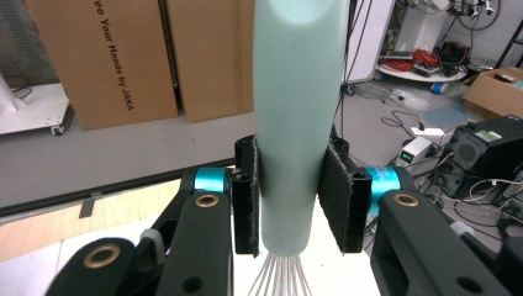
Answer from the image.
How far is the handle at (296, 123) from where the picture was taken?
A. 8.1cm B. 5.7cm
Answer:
A
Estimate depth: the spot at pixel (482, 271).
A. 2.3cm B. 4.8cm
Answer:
B
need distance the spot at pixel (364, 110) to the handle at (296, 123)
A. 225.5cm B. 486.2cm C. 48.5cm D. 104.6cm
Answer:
A
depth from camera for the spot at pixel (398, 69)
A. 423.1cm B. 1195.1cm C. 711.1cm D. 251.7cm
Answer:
D
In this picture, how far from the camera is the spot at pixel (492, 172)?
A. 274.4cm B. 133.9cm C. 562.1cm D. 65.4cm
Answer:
B
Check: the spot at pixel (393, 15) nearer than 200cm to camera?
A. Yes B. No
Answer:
B
